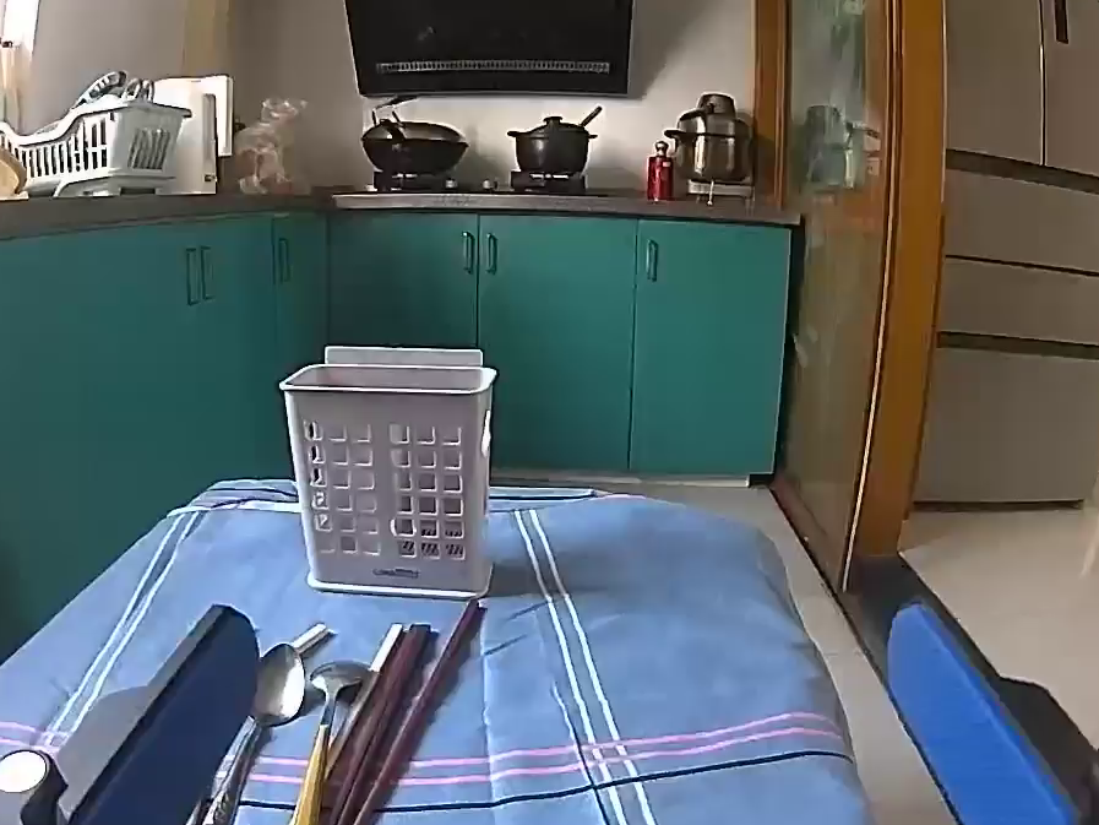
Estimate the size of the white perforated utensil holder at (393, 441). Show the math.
True size ≈ 18.1 cm
Opposite edges: (382, 592), (388, 350)
Apparent size = √((388 - 382)² + (592 - 350)²) = 242 px
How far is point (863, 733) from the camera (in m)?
1.078
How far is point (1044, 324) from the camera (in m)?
1.835
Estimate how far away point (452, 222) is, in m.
1.960
